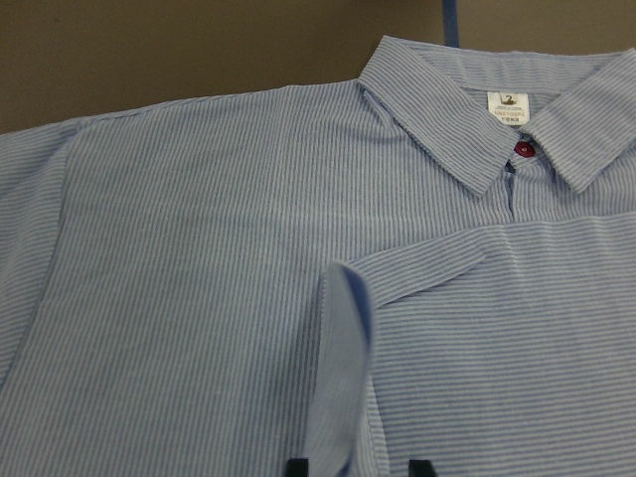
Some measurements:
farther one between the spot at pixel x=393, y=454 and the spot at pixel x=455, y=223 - the spot at pixel x=455, y=223
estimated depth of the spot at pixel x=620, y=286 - 24.1 cm
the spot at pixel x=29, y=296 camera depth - 23.2 cm
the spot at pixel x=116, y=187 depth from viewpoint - 26.2 cm
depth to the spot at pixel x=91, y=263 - 24.1 cm
